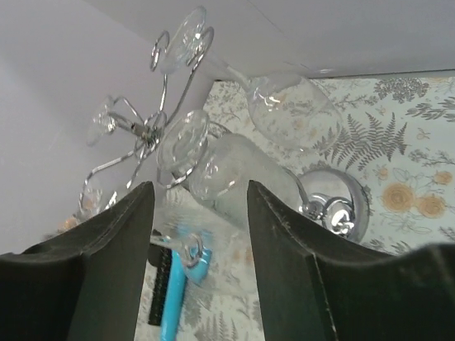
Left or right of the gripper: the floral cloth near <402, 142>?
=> right
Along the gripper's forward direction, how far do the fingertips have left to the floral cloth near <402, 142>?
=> around 8.5 in
